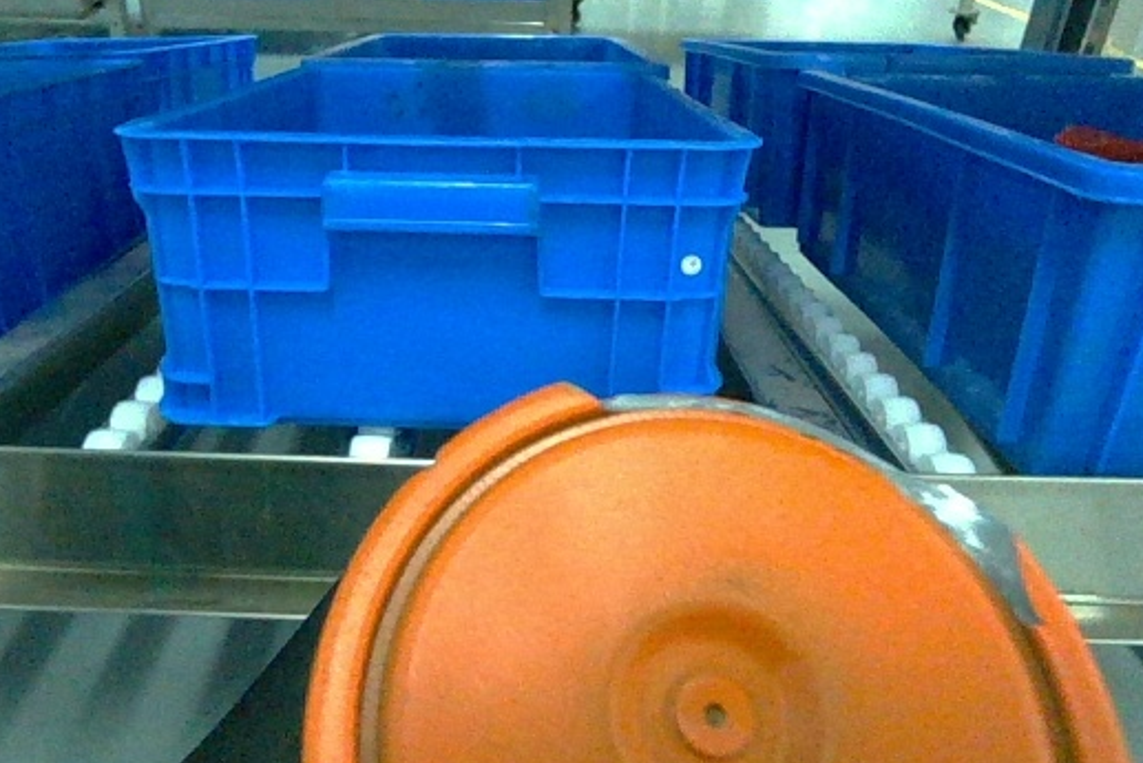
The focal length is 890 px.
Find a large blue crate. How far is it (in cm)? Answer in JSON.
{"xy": [399, 242], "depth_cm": 44.6}
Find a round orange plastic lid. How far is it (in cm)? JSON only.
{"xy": [684, 633], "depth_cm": 7.1}
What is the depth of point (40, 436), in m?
0.56
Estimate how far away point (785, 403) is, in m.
0.50
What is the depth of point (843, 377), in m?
0.61
